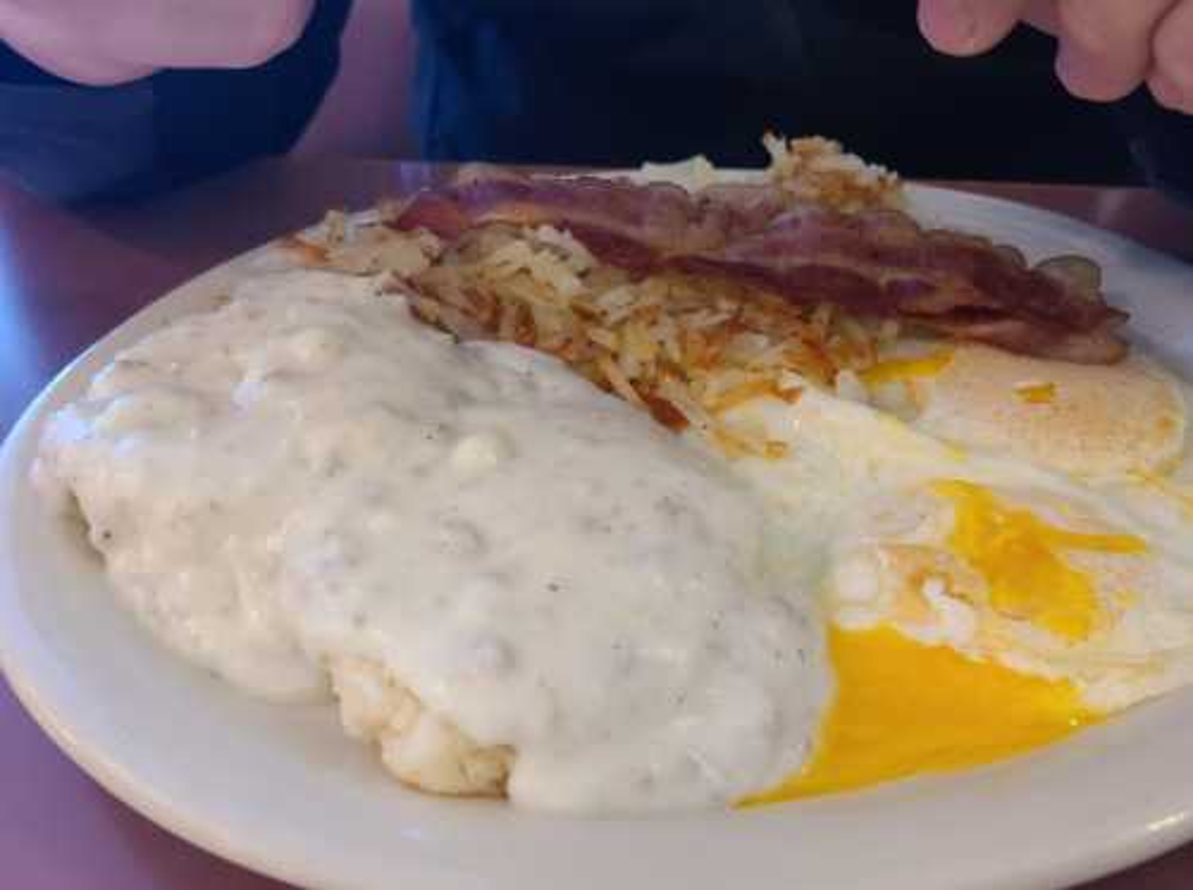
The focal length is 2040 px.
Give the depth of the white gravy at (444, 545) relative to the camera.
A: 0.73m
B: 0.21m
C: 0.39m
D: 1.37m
C
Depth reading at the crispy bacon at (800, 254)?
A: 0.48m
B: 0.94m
A
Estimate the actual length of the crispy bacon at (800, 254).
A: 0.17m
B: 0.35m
A
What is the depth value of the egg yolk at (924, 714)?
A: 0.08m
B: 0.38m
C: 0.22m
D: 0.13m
B
